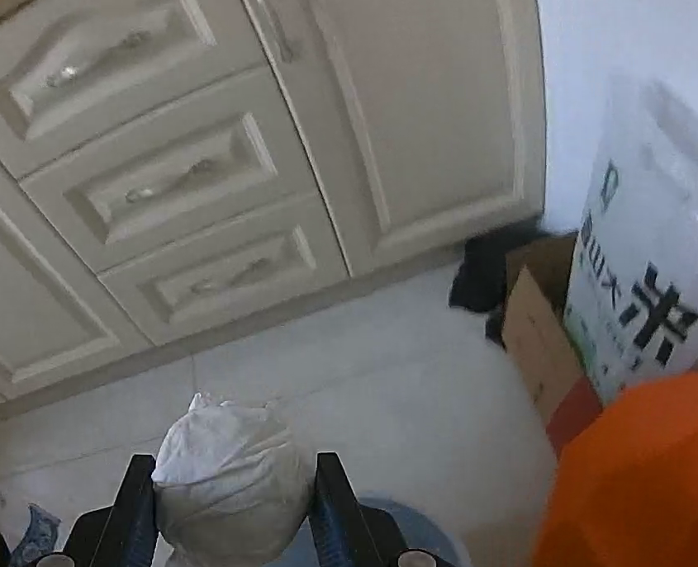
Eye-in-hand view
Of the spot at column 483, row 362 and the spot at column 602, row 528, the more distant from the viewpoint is the spot at column 483, row 362.
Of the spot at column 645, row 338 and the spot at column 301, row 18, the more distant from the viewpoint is the spot at column 301, row 18.
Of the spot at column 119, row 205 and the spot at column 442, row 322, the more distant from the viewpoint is the spot at column 442, row 322.
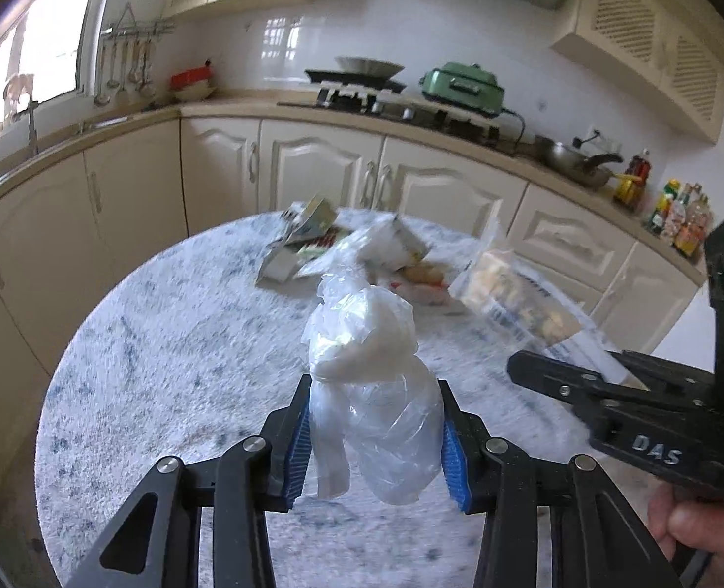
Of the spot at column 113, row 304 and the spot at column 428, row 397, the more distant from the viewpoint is the spot at column 113, row 304.
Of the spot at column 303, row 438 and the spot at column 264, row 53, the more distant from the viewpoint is the spot at column 264, row 53.
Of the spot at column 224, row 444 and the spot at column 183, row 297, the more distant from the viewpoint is the spot at column 183, row 297.
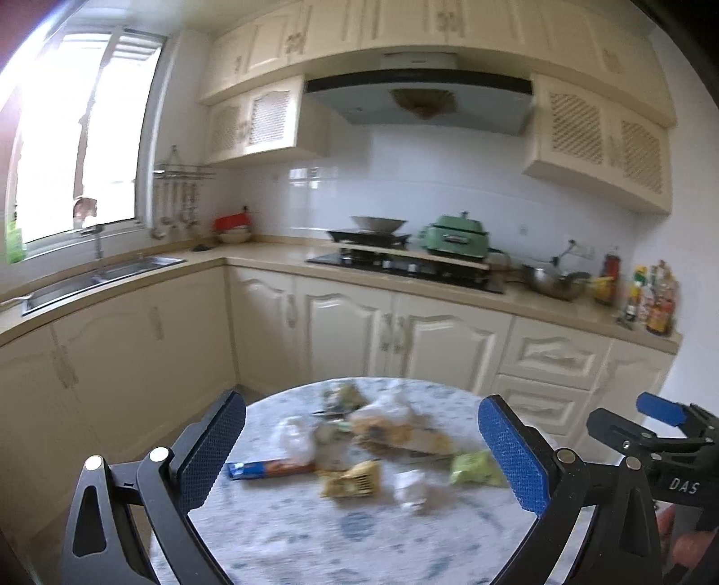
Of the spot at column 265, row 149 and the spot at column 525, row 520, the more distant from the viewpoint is the spot at column 265, row 149.
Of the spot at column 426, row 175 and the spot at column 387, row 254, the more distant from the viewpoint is the spot at column 426, row 175.
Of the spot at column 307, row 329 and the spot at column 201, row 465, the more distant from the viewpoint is the spot at column 307, row 329.
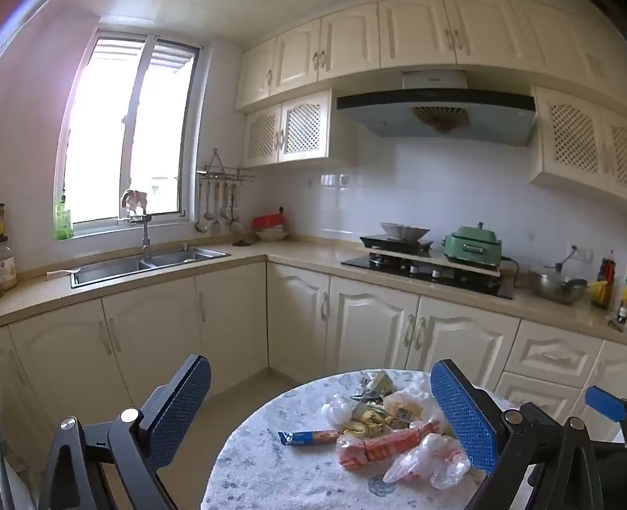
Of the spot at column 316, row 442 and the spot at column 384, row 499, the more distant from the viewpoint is the spot at column 316, row 442.
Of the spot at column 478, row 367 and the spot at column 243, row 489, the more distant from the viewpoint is the spot at column 478, row 367.
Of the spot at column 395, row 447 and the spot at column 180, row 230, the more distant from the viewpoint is the spot at column 180, row 230.
